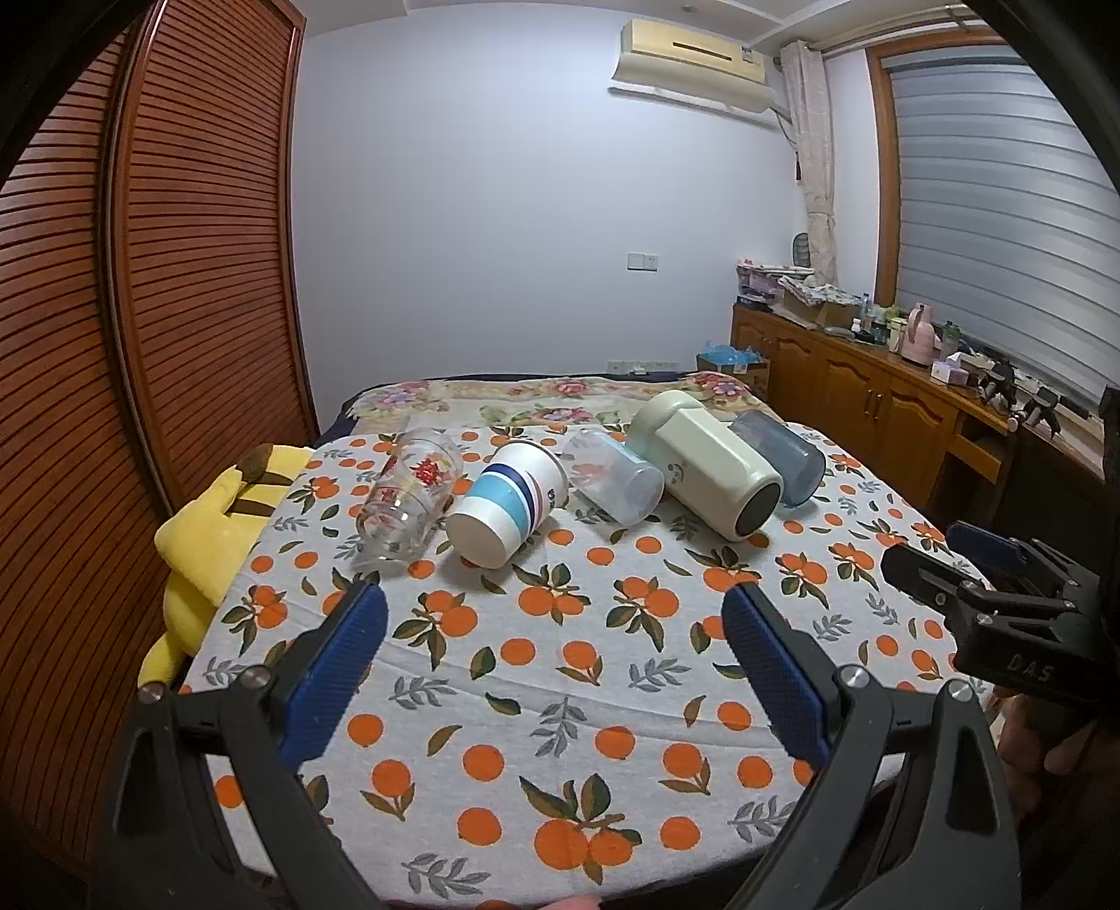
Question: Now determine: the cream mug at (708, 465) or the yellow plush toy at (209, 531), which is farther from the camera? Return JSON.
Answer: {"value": "yellow plush toy"}

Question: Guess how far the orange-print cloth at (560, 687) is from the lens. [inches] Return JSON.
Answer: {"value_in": 8.6}

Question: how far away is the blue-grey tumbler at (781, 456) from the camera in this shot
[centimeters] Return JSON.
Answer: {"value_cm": 37.4}

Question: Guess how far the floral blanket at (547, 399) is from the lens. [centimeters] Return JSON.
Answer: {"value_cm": 138.1}

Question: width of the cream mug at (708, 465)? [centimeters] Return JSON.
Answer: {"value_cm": 7.6}

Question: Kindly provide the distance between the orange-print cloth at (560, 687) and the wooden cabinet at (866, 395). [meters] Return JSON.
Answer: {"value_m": 1.709}

